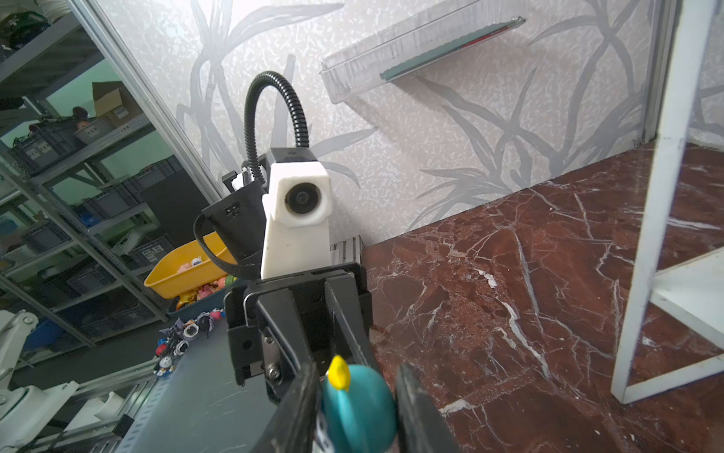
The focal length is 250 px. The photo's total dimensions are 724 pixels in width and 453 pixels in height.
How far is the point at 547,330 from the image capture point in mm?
346

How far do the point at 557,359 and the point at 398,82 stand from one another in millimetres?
537

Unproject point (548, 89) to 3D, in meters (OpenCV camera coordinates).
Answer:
(0.432, -0.287, 0.562)

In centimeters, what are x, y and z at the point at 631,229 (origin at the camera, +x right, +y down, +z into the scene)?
(45.0, 0.2, 41.1)

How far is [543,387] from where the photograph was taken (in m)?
0.300

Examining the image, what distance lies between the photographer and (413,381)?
0.080m

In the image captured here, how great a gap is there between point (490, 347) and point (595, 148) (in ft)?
1.921

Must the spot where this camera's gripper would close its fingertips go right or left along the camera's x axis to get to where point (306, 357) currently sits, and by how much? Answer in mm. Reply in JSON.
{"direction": "left", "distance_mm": 21}

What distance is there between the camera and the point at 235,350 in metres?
0.163

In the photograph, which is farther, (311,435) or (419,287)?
(419,287)

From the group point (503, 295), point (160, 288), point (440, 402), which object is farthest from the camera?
point (160, 288)

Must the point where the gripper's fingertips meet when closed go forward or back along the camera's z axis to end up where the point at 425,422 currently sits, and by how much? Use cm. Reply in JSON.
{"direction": "back", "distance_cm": 2.9}

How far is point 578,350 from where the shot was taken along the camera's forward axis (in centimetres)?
31.5

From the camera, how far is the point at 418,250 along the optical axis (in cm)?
58.3

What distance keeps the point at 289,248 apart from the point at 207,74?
56.7cm

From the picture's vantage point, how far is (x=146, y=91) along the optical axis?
553 millimetres

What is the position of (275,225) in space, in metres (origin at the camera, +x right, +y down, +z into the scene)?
(-0.048, -0.002, 0.158)

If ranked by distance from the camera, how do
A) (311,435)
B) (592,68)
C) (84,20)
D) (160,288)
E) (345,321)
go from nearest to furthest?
(311,435)
(345,321)
(84,20)
(592,68)
(160,288)

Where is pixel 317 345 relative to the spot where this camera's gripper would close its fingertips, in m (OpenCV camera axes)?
(-0.024, 0.027, 0.086)

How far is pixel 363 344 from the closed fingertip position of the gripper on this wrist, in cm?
3.9

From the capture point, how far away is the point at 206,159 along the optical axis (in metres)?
0.638

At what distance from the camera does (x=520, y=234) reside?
0.498 m

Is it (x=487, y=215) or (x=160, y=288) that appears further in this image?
(x=160, y=288)

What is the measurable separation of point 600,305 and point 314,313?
40.0 centimetres

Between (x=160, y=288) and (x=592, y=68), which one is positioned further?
(x=160, y=288)

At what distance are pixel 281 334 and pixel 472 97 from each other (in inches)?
24.73

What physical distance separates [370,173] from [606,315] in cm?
49.4
